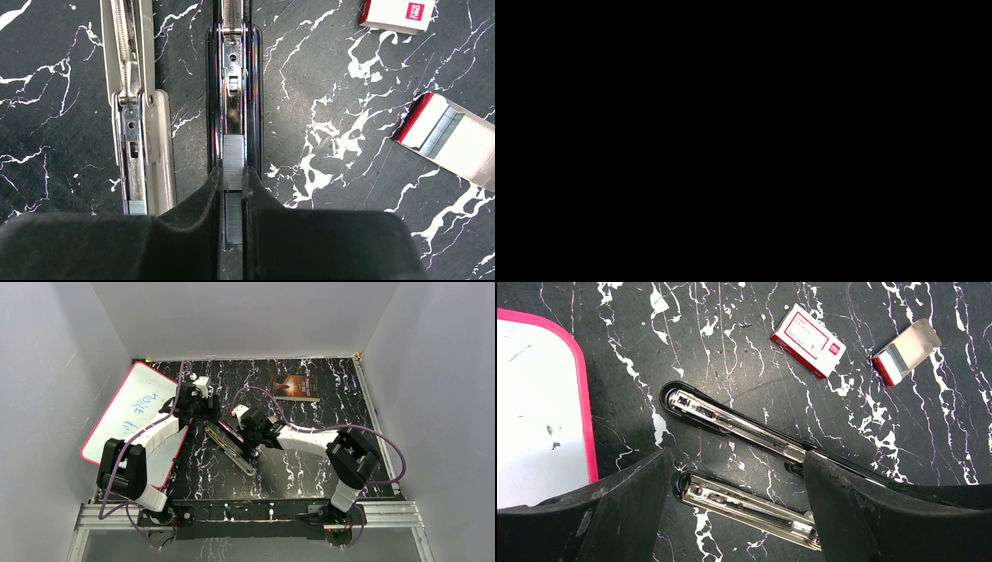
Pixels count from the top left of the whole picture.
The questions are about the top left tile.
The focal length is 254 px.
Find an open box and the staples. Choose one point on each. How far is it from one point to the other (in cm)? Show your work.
Open box: at (449, 137), depth ≈ 17.2 cm
Staples: at (233, 150), depth ≈ 15.4 cm
Gap across the image ≈ 14.7 cm
Depth gap = 17.2 − 15.4 = 1.8 cm
Distance = √(gap across the image² + depth gap²) = √(14.7² + 1.8²) = 14.8 cm
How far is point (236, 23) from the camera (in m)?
0.148
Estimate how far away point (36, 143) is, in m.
0.187
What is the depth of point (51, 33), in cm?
17.1
